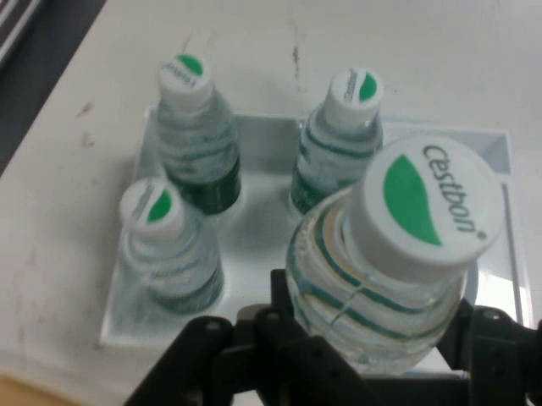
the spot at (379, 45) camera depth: 535 mm
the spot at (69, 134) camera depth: 487 mm
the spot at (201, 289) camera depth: 340 mm
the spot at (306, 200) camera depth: 390 mm
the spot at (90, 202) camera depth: 459 mm
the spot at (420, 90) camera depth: 513 mm
